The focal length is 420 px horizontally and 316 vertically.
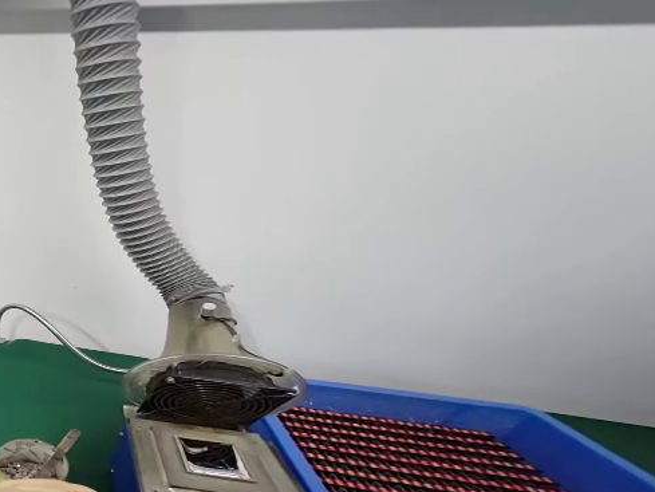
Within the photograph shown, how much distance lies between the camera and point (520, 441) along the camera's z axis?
839 mm

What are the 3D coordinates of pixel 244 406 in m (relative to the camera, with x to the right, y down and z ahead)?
(-0.042, 0.211, 0.491)

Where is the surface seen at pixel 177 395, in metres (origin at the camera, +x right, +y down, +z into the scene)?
(-0.099, 0.193, 0.455)

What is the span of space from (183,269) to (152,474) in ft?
1.160

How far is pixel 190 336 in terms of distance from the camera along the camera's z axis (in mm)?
548

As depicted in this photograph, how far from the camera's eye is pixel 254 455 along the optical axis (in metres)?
0.450

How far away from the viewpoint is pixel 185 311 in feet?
1.906

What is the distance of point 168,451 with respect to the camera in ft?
1.307

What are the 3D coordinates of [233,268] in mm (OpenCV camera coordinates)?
(-100, 32, 814)

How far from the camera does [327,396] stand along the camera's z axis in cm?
76.7

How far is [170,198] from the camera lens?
2.394 ft

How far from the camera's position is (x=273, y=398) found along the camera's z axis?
48.9cm

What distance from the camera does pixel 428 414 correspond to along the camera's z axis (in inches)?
32.88
